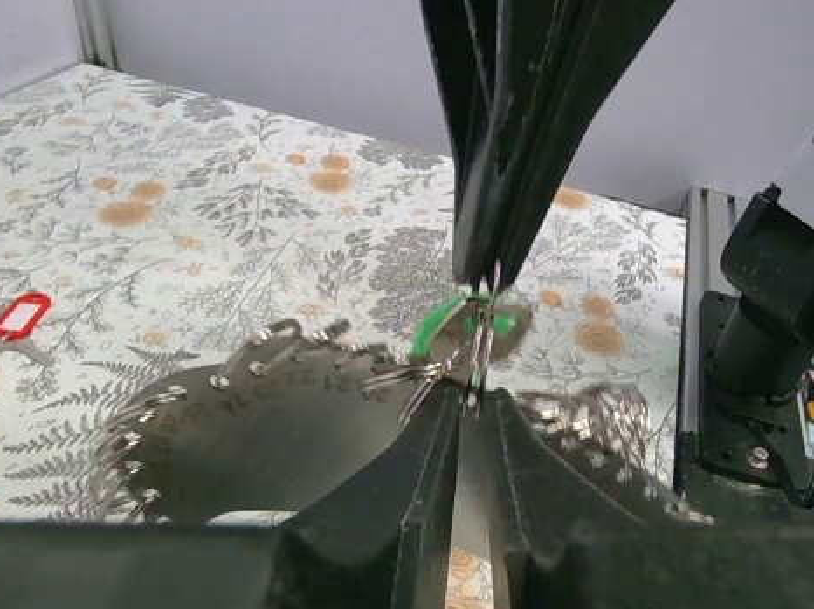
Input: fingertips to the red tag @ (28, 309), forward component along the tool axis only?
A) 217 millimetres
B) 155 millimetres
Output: A
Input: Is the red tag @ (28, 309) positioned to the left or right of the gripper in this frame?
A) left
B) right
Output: A
